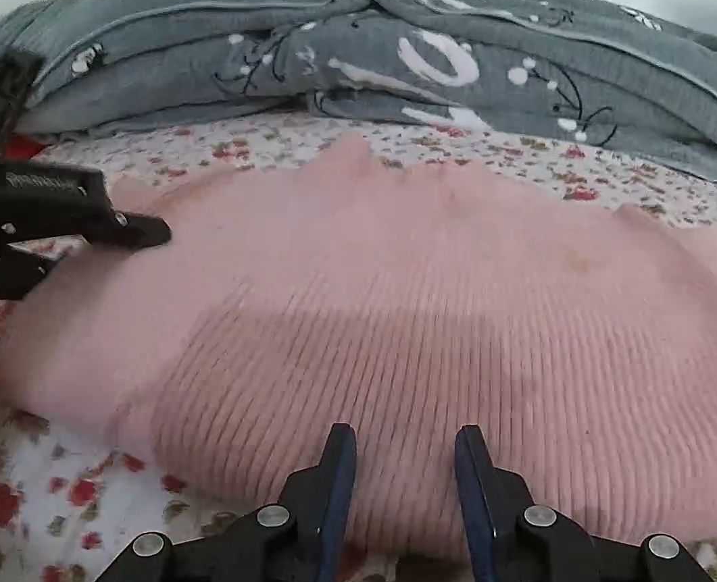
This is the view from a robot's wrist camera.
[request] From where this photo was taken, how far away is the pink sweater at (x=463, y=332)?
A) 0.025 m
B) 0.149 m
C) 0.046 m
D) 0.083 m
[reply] B) 0.149 m
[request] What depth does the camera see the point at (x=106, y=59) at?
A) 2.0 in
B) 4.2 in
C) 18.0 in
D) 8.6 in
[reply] C) 18.0 in
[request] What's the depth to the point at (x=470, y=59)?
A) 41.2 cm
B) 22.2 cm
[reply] A) 41.2 cm
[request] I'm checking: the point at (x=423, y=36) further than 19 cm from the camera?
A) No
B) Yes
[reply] B) Yes
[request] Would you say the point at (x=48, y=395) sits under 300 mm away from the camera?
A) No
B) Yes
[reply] B) Yes
